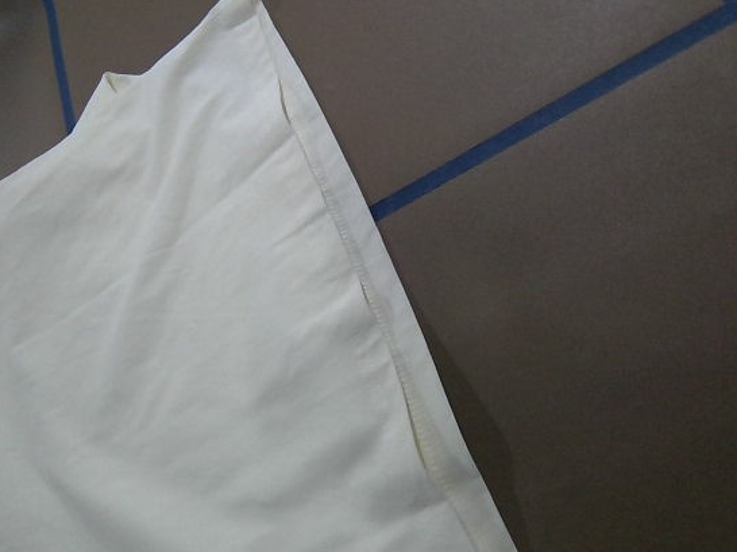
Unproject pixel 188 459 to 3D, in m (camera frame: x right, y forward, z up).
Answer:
(-0.101, 0.351, -0.103)

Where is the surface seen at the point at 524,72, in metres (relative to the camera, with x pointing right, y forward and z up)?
(0.078, 0.314, 0.103)

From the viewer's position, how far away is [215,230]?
38.2 cm

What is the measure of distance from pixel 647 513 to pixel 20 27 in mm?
588

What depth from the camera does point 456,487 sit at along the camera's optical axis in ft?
0.923

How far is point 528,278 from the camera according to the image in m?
0.290

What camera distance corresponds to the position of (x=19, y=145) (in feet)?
1.646

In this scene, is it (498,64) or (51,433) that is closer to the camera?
(498,64)

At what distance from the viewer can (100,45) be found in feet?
1.581

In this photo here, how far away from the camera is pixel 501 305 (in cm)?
29.3

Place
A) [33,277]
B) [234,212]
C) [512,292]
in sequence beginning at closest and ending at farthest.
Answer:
[512,292]
[234,212]
[33,277]

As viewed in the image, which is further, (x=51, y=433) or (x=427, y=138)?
(x=51, y=433)

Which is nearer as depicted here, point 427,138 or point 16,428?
point 427,138

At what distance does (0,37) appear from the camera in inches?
21.55

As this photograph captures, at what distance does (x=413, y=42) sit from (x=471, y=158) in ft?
0.270

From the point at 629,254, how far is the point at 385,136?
144 millimetres

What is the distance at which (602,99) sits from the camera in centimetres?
29.3

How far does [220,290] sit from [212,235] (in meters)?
0.037

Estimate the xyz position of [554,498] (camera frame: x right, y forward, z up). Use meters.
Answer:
(0.079, 0.265, -0.095)

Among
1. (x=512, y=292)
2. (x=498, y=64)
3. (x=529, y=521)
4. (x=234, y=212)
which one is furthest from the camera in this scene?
(x=234, y=212)

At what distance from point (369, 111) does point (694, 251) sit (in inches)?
7.26

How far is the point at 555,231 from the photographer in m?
0.289

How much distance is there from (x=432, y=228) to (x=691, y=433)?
14.8 cm
